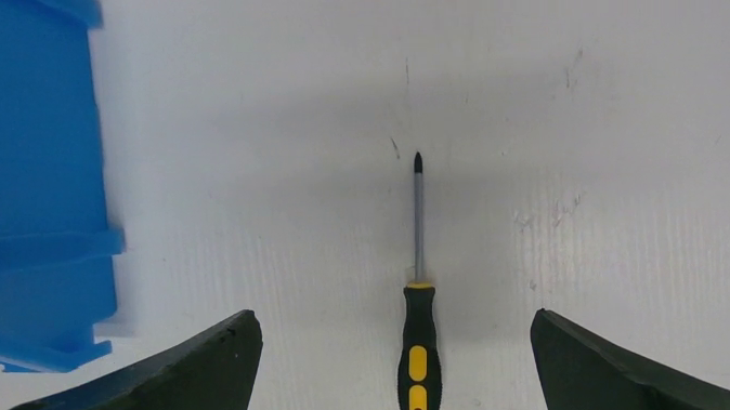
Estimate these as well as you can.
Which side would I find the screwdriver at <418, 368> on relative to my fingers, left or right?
Right
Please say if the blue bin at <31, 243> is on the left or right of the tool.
Left
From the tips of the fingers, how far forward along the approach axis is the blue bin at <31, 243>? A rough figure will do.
Roughly 7 centimetres
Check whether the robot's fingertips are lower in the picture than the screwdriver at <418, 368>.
No
